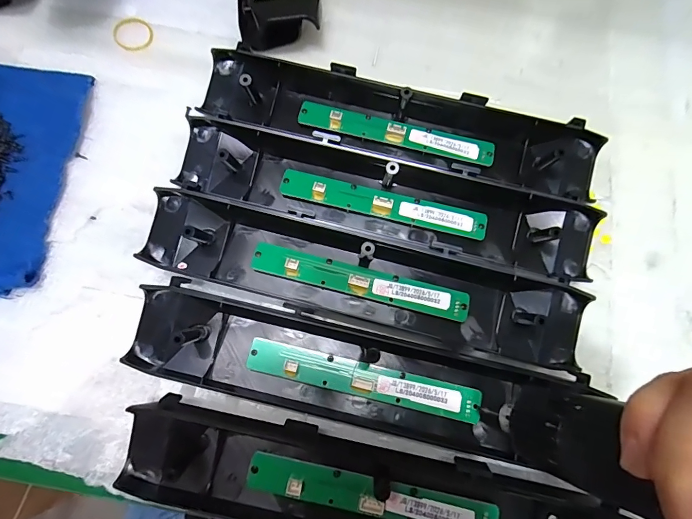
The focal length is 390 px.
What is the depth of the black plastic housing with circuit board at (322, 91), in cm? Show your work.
Edges: (210, 75), (595, 163)
Actual span ≈ 27.5 cm
Span in pixels = √((595 − 210)² + (163 − 75)²) = 395 px
Distance = focal length × actual span ÷ span in pixels = 390 × 27.5 ÷ 395 = 27.2 cm
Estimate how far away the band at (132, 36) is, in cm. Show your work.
Edges: (112, 34), (153, 34)
Actual span ≈ 3.1 cm
Span in pixels = 153 − 112 = 41 px
Distance = focal length × actual span ÷ span in pixels = 390 × 3.1 ÷ 41 = 29.5 cm
